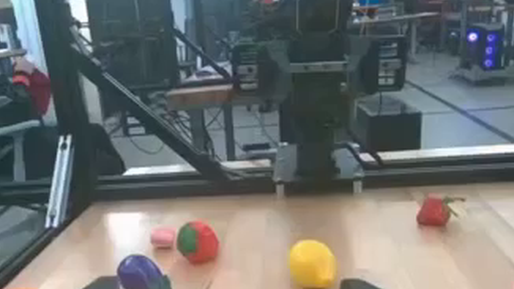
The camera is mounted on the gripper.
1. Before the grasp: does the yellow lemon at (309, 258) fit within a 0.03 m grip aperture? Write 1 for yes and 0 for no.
0
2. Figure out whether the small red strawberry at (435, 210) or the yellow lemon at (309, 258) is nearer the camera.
the yellow lemon
